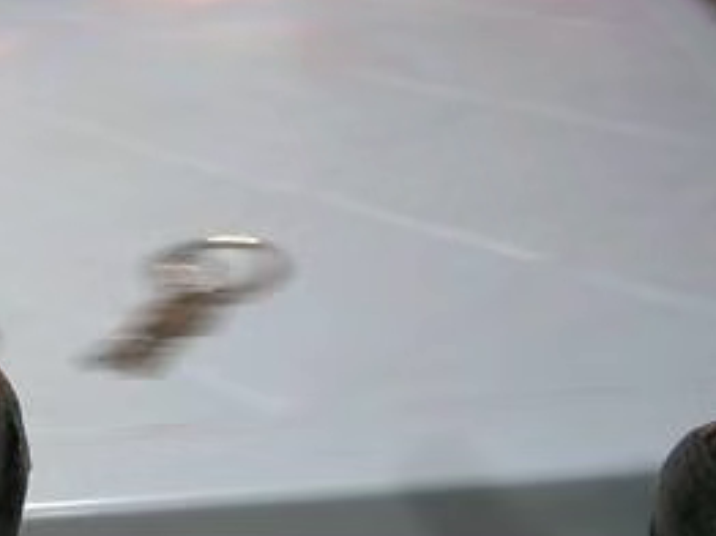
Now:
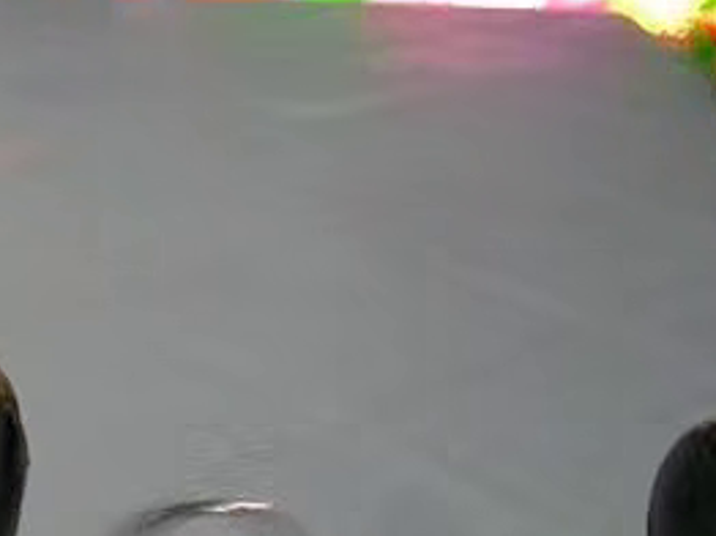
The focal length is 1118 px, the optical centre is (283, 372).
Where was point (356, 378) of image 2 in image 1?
[315, 153]
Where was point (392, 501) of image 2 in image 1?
[349, 223]
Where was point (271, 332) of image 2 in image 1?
[246, 133]
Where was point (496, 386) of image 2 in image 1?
[424, 145]
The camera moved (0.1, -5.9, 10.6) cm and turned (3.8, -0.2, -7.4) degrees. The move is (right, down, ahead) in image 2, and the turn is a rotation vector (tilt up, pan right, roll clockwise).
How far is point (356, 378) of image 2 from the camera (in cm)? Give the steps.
In image 1: (315, 153)
Lens distortion: small
With the camera's turn undone = (315, 153) rotated by (-3.8, 0.2, 7.4) degrees = (341, 235)
Disparity in y = 235 - 378 = -143 px
Pixels from centre = 235 - 372 = -137 px
Depth = (focal length * move down - pixels from centre * move ahead) / disparity = (1118 * (-5.9) - (-137) * 10.6) / (-143) = (-6596.2 - (-1452.2)) / (-143) = -5144 / (-143) = 36.0 cm
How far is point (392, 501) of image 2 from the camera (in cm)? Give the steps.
In image 1: (349, 223)
Lens distortion: small
With the camera's turn undone = (349, 223) rotated by (-3.8, 0.2, 7.4) degrees = (366, 308)
Disparity in y = 308 - 501 = -193 px
Pixels from centre = 308 - 372 = -64 px
Depth = (focal length * move down - pixels from centre * move ahead) / disparity = (1118 * (-5.9) - (-64) * 10.6) / (-193) = (-6596.2 - (-678.4)) / (-193) = -5917.8 / (-193) = 30.7 cm
